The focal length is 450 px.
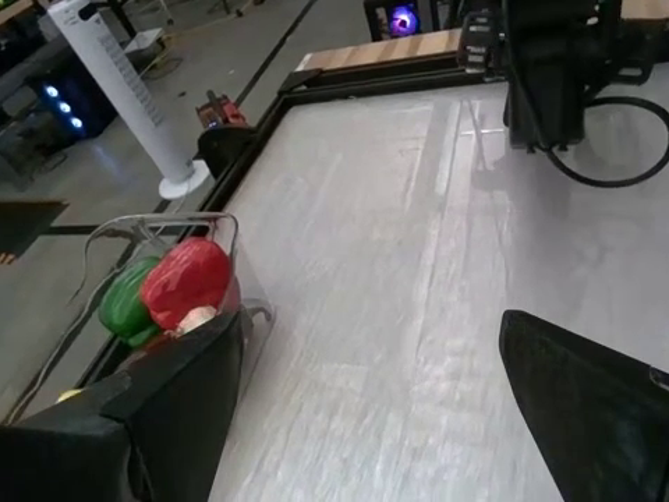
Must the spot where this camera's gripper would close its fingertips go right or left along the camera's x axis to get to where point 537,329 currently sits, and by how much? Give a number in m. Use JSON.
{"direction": "right", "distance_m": 0.032}

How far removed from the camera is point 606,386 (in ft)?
0.23

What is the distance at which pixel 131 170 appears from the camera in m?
2.83

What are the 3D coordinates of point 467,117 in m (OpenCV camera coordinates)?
(0.165, -0.165, 0.560)

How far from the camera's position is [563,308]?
1.143ft

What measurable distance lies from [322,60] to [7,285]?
7.842 ft

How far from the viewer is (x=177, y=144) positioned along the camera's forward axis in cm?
237.3

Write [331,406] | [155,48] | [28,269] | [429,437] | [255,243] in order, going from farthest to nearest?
[155,48] → [28,269] → [255,243] → [331,406] → [429,437]

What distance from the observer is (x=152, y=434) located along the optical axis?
0.209ft

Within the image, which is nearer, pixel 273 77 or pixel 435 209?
pixel 435 209

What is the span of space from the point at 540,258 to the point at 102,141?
139.93 inches

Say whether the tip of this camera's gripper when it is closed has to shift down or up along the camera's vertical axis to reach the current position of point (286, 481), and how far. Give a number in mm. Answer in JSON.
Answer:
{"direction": "down", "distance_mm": 145}

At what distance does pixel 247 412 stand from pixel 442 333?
6.74 inches

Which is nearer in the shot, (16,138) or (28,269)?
(28,269)

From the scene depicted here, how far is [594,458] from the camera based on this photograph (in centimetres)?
7.4

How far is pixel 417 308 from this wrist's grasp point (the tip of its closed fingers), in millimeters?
288

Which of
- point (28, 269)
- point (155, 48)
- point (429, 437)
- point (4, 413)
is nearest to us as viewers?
point (429, 437)

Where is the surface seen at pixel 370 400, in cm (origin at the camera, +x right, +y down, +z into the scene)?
(2.7, 11.4, 34.3)

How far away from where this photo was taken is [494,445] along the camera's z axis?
0.30 meters

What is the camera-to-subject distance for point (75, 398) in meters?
0.07

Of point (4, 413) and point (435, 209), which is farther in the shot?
point (4, 413)

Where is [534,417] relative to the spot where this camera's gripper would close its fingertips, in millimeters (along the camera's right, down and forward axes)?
(32, 14, -18)

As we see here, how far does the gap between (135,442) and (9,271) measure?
9.782ft

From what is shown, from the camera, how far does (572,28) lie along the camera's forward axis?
0.32 metres

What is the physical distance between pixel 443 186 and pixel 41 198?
3.23m

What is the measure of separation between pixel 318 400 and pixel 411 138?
1.147ft

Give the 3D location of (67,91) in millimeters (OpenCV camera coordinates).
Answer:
(-1888, -1129, 3161)
